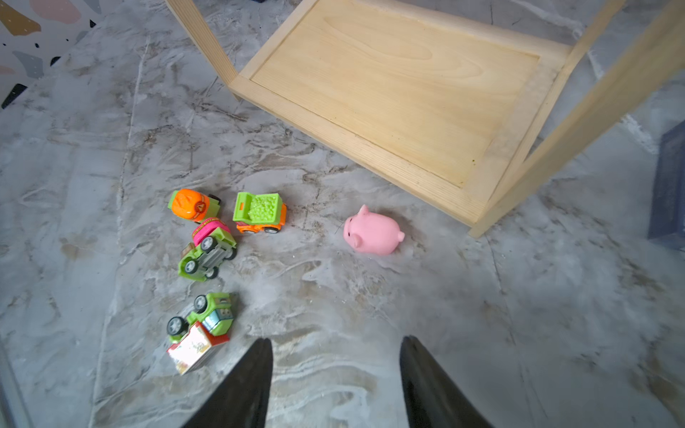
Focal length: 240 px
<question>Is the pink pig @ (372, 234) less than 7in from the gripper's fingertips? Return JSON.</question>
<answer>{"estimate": true}</answer>
